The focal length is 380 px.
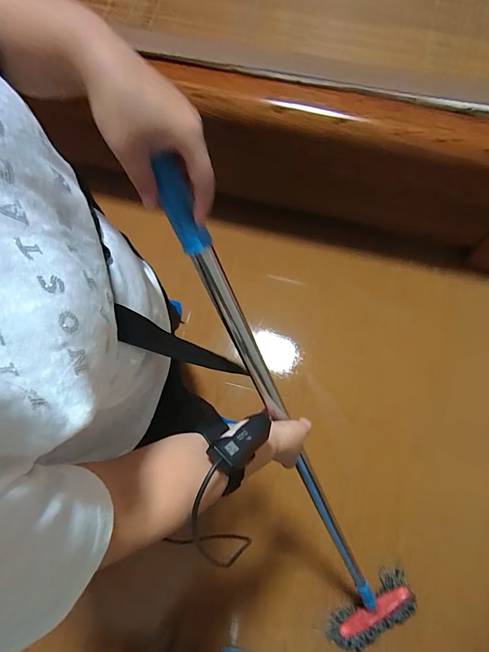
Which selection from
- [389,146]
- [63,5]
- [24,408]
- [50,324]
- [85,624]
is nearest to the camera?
[24,408]

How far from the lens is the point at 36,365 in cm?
20.6

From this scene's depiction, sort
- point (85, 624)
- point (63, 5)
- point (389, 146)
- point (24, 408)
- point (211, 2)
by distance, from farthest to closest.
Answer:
point (85, 624) → point (211, 2) → point (389, 146) → point (63, 5) → point (24, 408)

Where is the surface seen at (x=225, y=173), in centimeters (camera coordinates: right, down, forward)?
(-4.2, -41.7, 112.2)

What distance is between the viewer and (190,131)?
0.965 ft

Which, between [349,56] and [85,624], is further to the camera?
[85,624]

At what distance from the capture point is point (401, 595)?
912 millimetres

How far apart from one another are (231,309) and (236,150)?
0.761 metres

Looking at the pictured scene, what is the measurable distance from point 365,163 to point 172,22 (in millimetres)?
622

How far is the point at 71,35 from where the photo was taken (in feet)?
0.892

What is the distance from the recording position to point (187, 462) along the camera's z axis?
0.357 meters

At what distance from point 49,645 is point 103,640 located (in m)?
0.169

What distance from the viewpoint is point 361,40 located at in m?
0.964

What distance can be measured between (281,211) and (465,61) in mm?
560

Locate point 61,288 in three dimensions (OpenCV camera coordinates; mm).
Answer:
(-103, -18, 228)

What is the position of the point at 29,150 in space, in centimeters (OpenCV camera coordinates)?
(-12.0, -9.7, 23.6)

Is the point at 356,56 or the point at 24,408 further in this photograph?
the point at 356,56

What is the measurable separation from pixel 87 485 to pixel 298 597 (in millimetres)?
1009

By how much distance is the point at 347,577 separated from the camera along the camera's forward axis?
3.159 feet

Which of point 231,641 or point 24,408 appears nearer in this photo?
point 24,408

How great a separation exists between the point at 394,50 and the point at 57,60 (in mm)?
947

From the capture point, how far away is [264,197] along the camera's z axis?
117.4 cm

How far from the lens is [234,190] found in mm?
1180
